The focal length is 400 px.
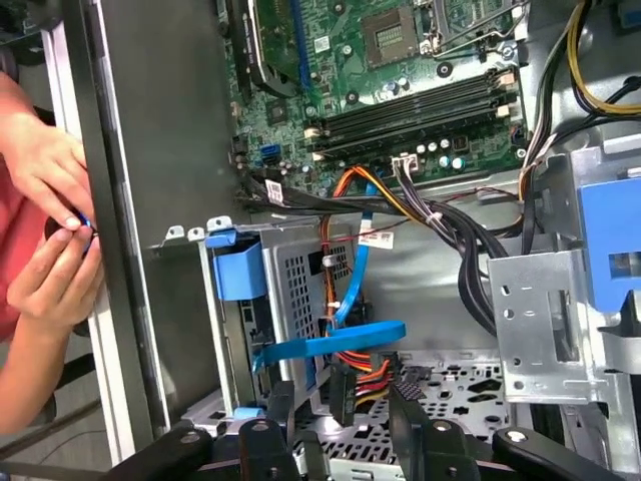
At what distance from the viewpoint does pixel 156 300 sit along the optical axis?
10.03 inches

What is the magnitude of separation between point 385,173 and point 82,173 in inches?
14.53

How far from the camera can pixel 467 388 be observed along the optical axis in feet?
0.92

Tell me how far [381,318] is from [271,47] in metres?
0.24

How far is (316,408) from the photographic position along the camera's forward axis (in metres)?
0.26

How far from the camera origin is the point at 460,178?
30.6 centimetres

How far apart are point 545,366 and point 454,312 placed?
0.569 feet

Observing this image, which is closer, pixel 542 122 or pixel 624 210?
pixel 624 210

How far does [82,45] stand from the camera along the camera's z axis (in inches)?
9.35

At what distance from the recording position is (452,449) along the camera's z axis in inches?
3.91

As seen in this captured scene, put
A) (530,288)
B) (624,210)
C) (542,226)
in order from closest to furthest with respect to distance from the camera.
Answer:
(624,210) → (530,288) → (542,226)

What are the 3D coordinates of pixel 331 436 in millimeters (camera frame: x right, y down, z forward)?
(7, 107, 222)

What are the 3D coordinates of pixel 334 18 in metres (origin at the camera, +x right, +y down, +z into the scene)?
(0.014, -0.192, 0.335)

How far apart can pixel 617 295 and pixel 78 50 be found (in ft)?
1.00

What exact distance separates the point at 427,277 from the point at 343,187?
10.9cm

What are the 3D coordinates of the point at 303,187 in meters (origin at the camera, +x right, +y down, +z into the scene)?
(-0.013, -0.052, 0.361)

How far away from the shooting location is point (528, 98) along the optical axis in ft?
0.93

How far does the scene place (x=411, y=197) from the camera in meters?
0.27

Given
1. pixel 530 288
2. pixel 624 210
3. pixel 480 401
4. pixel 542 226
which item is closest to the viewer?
pixel 624 210

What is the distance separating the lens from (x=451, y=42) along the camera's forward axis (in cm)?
29.6

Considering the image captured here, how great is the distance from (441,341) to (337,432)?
14.9 cm

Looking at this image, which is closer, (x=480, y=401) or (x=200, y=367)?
(x=480, y=401)
